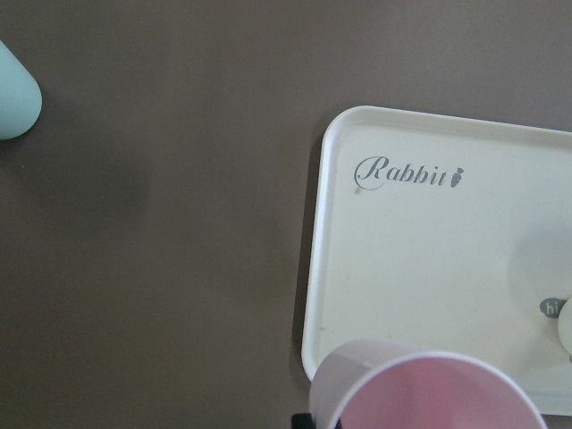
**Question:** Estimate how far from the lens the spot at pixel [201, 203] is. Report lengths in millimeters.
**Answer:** 315 mm

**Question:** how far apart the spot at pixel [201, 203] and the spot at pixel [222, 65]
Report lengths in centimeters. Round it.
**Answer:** 11 cm

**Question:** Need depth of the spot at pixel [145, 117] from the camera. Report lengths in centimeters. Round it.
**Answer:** 32 cm

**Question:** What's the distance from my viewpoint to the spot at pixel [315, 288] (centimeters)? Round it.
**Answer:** 31 cm

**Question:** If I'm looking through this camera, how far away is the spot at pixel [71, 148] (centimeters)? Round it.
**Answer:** 31 cm

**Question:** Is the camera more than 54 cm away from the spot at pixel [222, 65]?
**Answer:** nope

